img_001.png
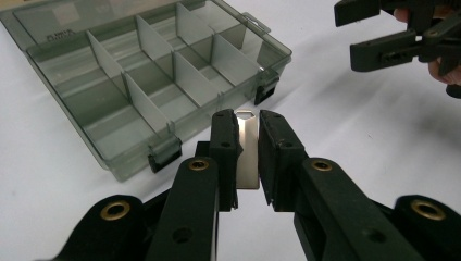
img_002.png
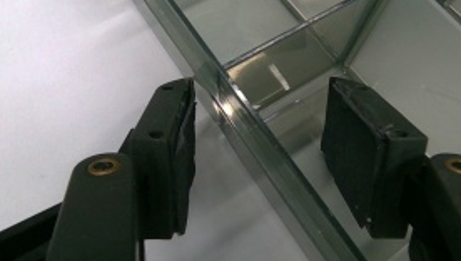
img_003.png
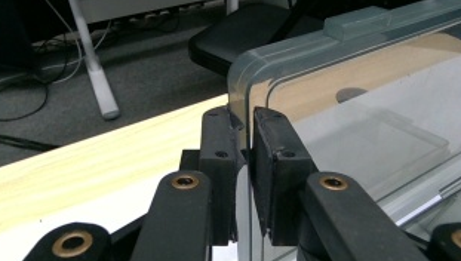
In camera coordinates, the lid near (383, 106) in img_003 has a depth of 0.161 m.
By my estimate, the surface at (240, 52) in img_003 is 0.867 m from the camera.
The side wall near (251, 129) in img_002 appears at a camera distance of 0.070 m.
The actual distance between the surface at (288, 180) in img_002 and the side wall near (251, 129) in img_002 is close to 0.012 m.
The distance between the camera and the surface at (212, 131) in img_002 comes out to 0.112 m.
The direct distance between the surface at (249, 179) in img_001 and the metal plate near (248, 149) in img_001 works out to 0.012 m.
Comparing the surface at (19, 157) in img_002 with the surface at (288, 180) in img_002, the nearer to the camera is the surface at (288, 180) in img_002.
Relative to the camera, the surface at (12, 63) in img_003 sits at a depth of 1.338 m.
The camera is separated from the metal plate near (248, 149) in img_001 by 0.100 m.
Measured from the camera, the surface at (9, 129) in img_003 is 1.258 m away.
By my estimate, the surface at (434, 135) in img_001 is 0.263 m from the camera.
